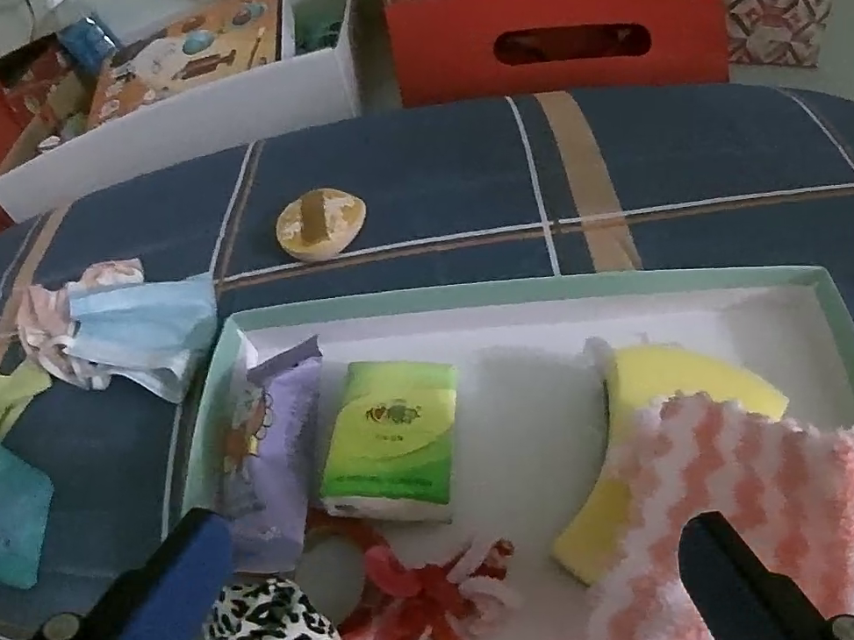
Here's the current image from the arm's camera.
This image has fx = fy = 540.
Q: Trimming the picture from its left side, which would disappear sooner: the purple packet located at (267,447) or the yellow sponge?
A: The purple packet.
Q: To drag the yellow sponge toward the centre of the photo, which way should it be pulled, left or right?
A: Left.
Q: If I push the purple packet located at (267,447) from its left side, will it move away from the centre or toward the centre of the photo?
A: Toward the centre.
